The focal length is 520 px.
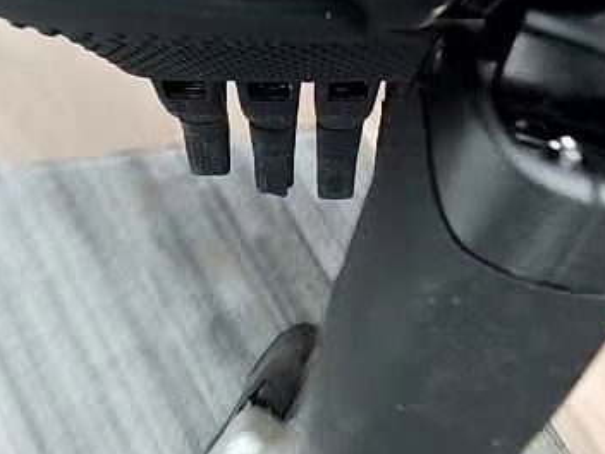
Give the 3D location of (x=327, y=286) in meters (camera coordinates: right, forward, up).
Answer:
(0.031, 0.652, -0.072)

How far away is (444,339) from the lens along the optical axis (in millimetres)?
77

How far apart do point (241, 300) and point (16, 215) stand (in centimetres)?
28.4

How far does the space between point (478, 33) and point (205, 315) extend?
59.9 centimetres

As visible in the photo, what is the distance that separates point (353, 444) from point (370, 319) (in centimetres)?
2.9

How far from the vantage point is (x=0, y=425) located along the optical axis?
58.1cm

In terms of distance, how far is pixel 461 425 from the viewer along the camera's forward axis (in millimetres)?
85

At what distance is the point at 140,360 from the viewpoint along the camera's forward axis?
613 millimetres

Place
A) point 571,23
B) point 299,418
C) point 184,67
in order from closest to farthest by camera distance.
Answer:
point 571,23
point 184,67
point 299,418

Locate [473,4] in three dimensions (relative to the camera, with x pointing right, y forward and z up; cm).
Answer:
(2.0, 5.8, 2.6)

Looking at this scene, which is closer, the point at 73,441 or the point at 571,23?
the point at 571,23

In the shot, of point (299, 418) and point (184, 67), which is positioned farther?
point (299, 418)

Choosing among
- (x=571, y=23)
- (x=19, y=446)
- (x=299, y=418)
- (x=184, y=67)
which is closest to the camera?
(x=571, y=23)

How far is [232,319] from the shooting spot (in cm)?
63.3

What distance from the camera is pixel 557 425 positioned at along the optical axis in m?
0.63

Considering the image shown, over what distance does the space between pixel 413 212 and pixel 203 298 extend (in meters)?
0.58

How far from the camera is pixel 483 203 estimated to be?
62 mm

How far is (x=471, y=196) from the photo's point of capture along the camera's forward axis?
0.205ft

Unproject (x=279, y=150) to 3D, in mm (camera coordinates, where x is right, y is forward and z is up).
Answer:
(-7, 159, 24)

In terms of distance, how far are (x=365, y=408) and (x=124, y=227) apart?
59.3cm

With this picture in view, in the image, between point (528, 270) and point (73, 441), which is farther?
point (73, 441)

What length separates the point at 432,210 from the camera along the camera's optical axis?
69mm

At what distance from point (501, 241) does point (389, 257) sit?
0.75 inches
